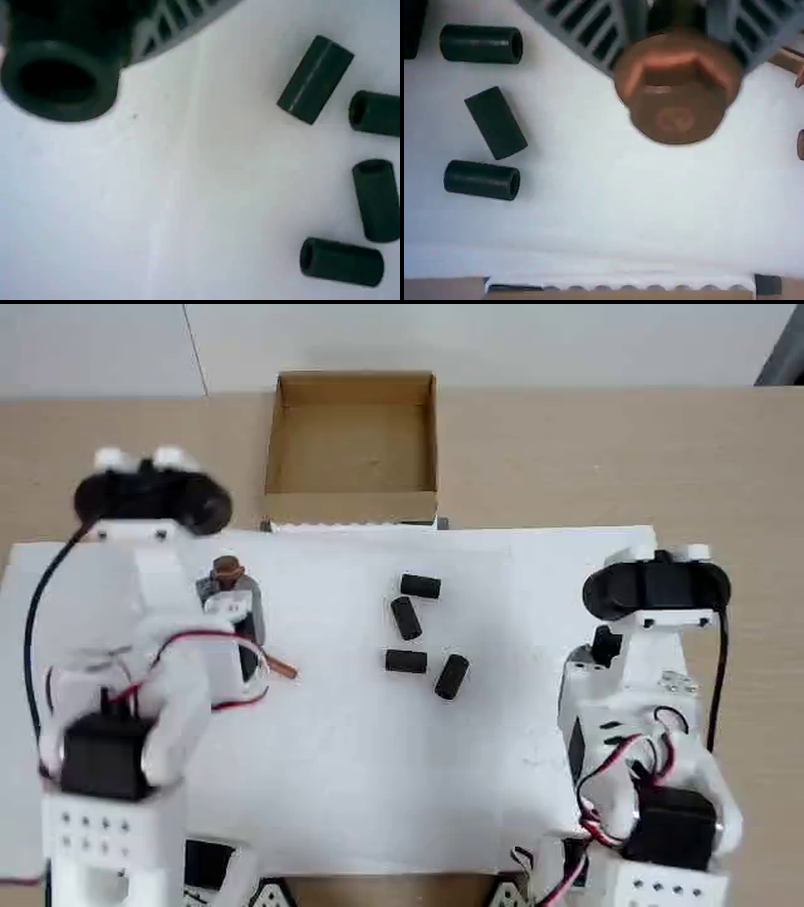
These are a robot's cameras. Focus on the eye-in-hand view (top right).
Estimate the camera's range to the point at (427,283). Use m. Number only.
0.241

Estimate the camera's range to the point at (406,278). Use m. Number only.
0.240

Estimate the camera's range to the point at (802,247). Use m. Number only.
0.262

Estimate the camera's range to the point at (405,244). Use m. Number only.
0.252

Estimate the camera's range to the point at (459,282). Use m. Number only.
0.243

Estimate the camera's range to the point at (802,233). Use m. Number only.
0.264

